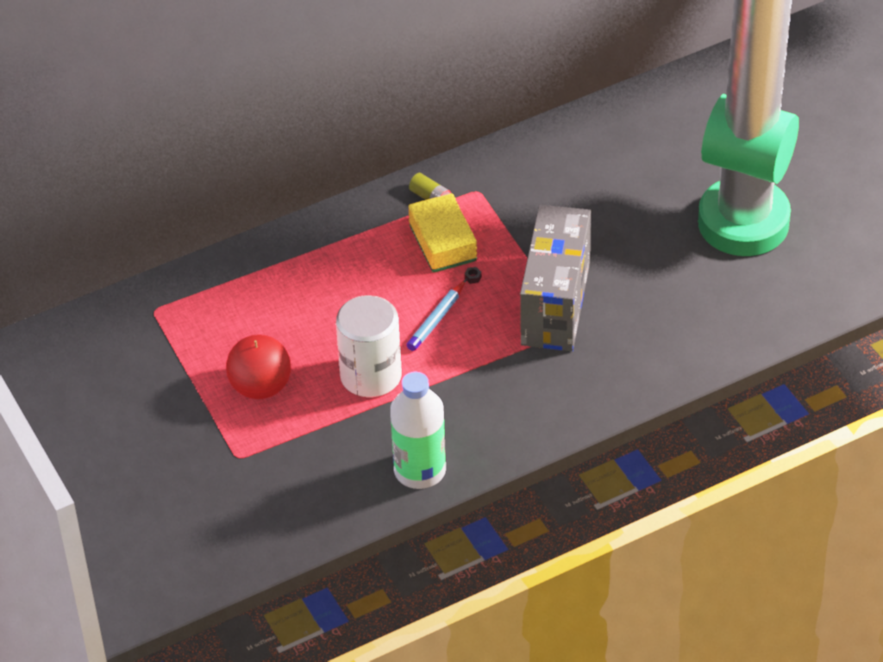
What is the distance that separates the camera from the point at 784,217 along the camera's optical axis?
347.7 centimetres

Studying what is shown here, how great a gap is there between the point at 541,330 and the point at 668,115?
0.450 m

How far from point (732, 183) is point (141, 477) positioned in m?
0.818

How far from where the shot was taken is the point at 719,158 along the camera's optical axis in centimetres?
338.7

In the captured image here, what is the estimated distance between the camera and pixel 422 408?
315.7 cm

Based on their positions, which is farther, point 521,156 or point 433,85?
point 433,85

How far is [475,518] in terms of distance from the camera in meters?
4.389

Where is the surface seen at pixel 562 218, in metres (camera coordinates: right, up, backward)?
(0.150, 0.139, -3.399)

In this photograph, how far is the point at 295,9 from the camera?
3634 millimetres

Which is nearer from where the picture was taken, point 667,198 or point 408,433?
point 408,433

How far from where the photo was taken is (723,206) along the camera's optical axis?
3468mm

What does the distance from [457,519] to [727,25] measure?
90.5 centimetres

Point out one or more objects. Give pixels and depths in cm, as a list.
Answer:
- nut [472,271]: 346.8 cm
- marker [435,317]: 340.6 cm

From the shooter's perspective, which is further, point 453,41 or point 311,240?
point 453,41

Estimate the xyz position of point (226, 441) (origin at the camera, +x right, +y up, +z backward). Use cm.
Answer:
(-25.8, -13.3, -330.2)

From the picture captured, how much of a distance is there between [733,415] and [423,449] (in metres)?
1.416

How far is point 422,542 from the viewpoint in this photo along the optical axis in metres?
4.360

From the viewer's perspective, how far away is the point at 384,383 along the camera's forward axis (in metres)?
3.323
